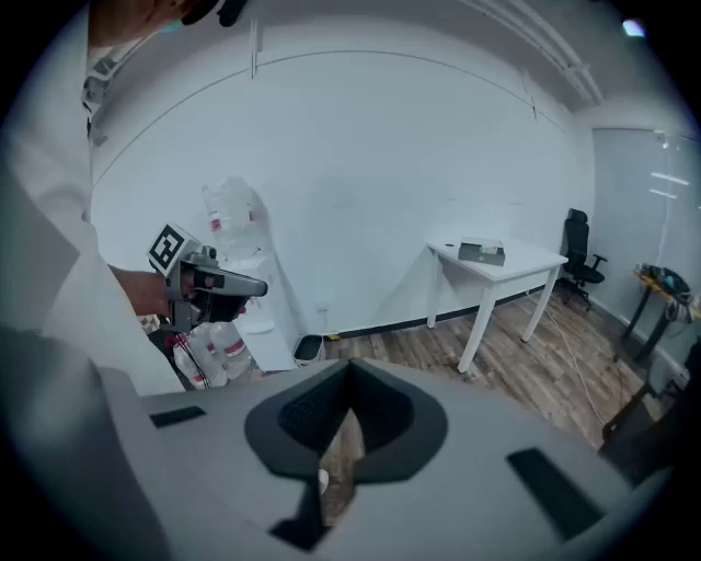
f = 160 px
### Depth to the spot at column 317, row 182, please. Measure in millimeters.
833 mm, roughly.

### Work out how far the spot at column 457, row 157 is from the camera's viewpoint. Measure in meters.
The spot at column 457, row 157 sits about 0.834 m away.

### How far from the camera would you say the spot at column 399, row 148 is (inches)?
Approximately 31.4 in.

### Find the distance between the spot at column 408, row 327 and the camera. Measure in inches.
Maybe 52.0 in.

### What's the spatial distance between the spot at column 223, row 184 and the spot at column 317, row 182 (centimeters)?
Roughly 50.3 cm in a straight line.

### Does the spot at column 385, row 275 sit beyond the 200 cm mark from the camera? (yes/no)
no

